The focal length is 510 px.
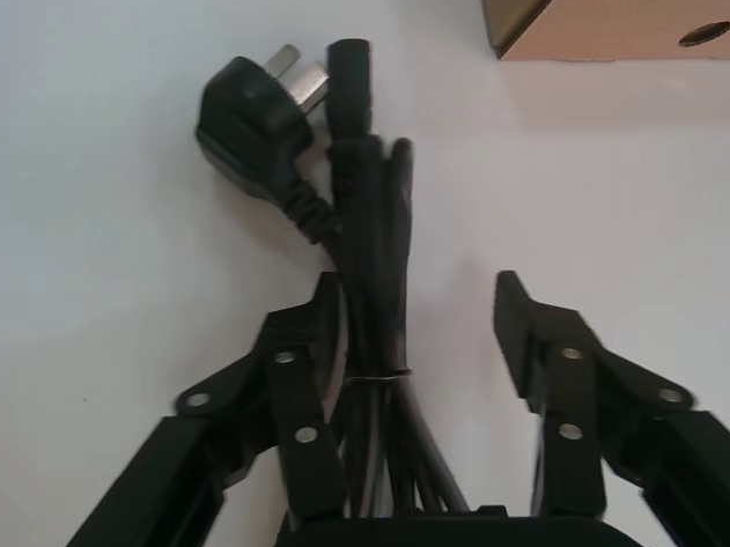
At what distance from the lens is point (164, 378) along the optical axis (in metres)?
0.166

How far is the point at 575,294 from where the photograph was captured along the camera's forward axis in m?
0.194

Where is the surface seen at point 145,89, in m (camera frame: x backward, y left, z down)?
(-0.178, 0.076, -0.064)

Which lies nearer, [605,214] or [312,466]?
[312,466]

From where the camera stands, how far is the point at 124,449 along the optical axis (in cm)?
16.1

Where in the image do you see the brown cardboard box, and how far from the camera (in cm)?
(639, 24), 18.7 cm

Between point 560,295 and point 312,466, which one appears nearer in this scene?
point 312,466

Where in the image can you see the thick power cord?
(367,228)

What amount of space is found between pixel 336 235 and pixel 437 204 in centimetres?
4.8

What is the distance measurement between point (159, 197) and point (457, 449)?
13.6 centimetres

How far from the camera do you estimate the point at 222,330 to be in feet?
0.565

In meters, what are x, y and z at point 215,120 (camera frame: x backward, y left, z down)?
(-0.155, 0.045, -0.046)

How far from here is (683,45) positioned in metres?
0.206

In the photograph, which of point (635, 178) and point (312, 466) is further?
point (635, 178)

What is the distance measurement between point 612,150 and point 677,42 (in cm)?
5.1

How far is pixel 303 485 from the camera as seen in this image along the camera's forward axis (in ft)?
0.267

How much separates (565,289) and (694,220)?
7.1 cm

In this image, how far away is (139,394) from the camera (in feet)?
0.540

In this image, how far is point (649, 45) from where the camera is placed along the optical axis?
8.01 inches
